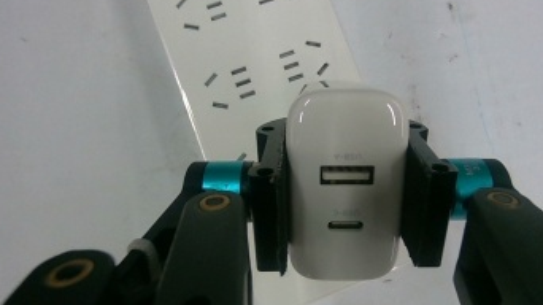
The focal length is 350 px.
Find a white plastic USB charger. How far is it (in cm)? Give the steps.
Position in the image: (340, 185)
Opposite edges: (347, 89), (347, 280)
Apparent size = 280 - 89 = 191 px
Real size ≈ 5.4 cm
Distance = focal length · real size / apparent size = 350 · 5.4 / 191 = 9.9 cm
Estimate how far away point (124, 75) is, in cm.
19.6
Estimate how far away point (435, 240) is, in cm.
8.4
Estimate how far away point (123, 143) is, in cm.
19.3
